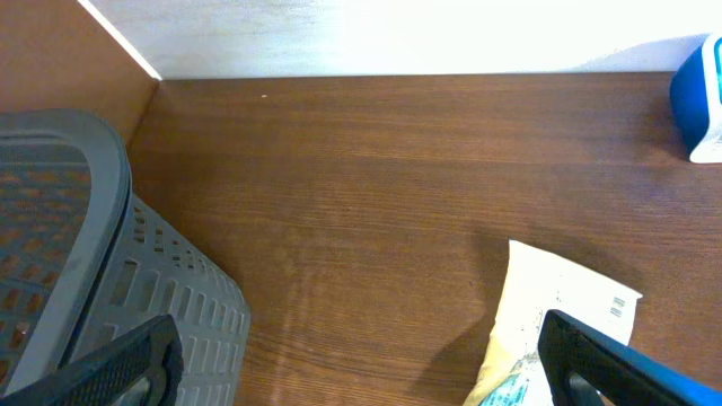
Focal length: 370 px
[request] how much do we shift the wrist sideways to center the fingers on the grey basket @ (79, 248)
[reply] Left: 0.14 metres
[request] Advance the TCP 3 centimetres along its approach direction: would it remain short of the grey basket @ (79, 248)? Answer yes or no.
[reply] Yes
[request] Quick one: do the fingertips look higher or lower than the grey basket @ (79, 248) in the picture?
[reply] Lower
